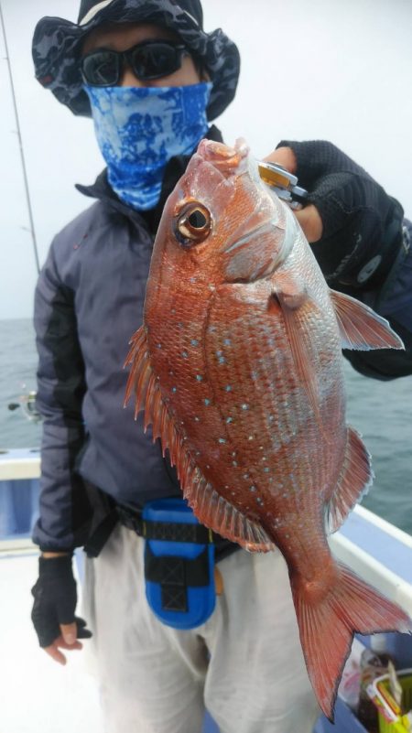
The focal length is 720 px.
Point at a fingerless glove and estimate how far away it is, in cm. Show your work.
Position in the image: (55, 599)
Endpoints: (55, 557), (56, 638)
Size in the image = √((56 - 55)² + (638 - 557)²) = 81 px
Physical size ≈ 11.5 cm
Depth = focal length × physical size / size in the image = 720 × 11.5 / 81 = 102.2 cm
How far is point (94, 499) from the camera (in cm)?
102.7
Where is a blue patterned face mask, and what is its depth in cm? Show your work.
Position in the image: (146, 134)
Endpoints: (112, 188), (177, 87)
Size in the image = √((177 - 112)² + (188 - 87)²) = 120 px
Physical size ≈ 16.1 cm
Depth = focal length × physical size / size in the image = 720 × 16.1 / 120 = 96.6 cm
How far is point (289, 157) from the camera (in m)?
0.80
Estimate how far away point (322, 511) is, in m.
0.70
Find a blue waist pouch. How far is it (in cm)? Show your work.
Position in the image: (178, 564)
Endpoints: (167, 499), (189, 628)
Size in the image = √((189 - 167)² + (628 - 499)²) = 131 px
Physical size ≈ 16.7 cm
Depth = focal length × physical size / size in the image = 720 × 16.7 / 131 = 91.8 cm
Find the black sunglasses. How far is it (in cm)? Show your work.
Position in the image: (135, 59)
Endpoints: (81, 71), (189, 52)
Size in the image = √((189 - 81)² + (71 - 52)²) = 110 px
Physical size ≈ 14.0 cm
Depth = focal length × physical size / size in the image = 720 × 14.0 / 110 = 91.6 cm
